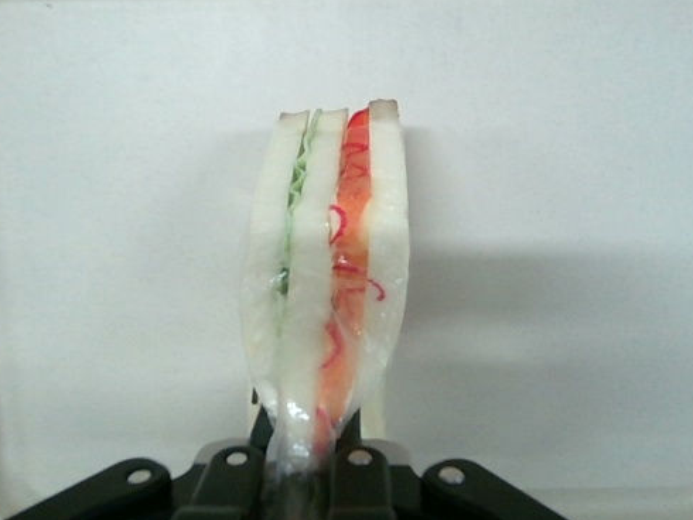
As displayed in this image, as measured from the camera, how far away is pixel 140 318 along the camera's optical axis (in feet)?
0.864

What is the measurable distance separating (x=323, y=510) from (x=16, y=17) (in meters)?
0.242

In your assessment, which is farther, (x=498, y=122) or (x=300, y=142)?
(x=498, y=122)

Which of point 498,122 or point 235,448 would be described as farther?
point 498,122

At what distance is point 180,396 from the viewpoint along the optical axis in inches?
10.66

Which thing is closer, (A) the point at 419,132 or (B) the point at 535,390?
(A) the point at 419,132

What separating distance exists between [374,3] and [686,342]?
0.216 metres

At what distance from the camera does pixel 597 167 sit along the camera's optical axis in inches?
9.65

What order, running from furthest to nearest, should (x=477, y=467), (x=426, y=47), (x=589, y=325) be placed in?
(x=589, y=325) > (x=426, y=47) > (x=477, y=467)

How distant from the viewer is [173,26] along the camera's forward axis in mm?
237

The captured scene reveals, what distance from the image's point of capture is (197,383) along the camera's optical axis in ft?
0.884

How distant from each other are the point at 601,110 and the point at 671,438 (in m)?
0.165

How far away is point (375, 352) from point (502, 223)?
13.2cm

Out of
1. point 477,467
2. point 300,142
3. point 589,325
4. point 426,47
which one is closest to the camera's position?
point 477,467

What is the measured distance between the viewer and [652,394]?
0.872 ft

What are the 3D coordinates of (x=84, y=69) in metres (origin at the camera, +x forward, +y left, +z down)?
(0.241, 0.116, -0.084)

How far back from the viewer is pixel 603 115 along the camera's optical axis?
24.1 centimetres

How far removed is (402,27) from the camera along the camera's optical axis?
0.771 ft

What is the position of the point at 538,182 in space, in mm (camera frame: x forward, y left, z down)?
(246, -87, -35)

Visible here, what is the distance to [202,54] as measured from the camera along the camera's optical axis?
23.9 cm

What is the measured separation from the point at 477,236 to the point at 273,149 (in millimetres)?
110

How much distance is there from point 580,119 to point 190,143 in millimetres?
176

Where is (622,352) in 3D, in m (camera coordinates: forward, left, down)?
(0.262, -0.133, 0.044)
